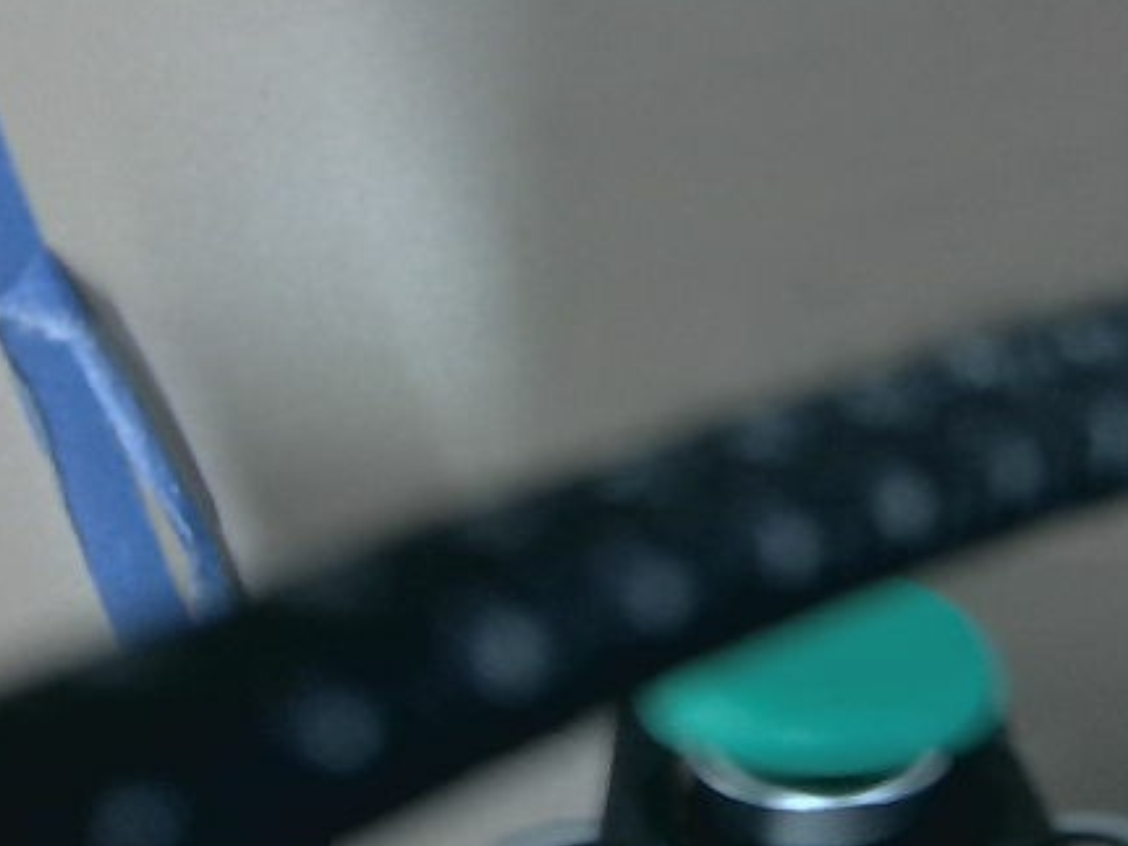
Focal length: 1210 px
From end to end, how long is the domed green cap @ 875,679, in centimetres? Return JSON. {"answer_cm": 3.8}
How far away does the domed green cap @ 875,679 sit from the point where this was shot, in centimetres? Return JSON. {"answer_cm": 13.5}
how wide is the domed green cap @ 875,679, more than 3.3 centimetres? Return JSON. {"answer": false}
